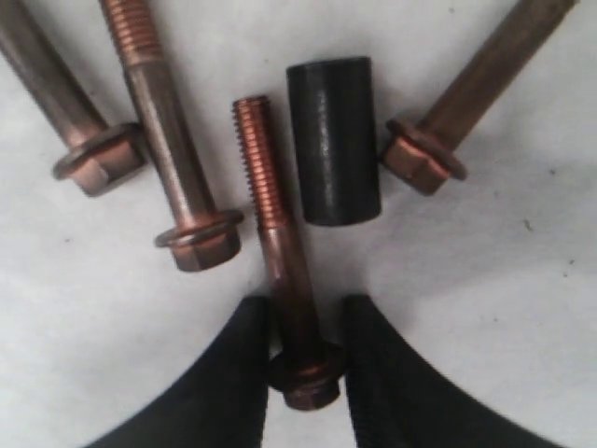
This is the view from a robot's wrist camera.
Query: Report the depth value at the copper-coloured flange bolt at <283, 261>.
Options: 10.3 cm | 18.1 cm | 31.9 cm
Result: 10.3 cm
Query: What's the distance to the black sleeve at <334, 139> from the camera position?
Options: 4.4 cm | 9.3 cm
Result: 9.3 cm
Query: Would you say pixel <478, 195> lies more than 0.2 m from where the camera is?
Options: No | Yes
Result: No
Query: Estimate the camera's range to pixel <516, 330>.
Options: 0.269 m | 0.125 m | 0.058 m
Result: 0.125 m
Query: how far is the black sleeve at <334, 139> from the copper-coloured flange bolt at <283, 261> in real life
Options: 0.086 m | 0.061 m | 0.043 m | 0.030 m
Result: 0.030 m
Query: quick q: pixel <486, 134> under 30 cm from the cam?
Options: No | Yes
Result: Yes
